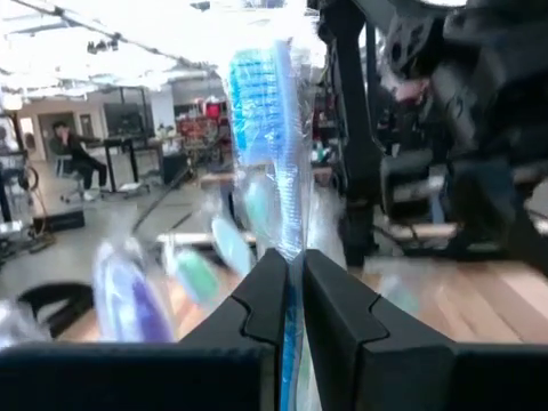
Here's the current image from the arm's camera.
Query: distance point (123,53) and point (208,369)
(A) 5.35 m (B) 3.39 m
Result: A
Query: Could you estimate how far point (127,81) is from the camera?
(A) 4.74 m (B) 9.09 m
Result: A
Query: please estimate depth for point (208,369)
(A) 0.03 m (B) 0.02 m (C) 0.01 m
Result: A
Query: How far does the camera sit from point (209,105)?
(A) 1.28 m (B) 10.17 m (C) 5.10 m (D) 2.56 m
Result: C
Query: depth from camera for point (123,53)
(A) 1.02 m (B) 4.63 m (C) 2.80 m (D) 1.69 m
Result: B
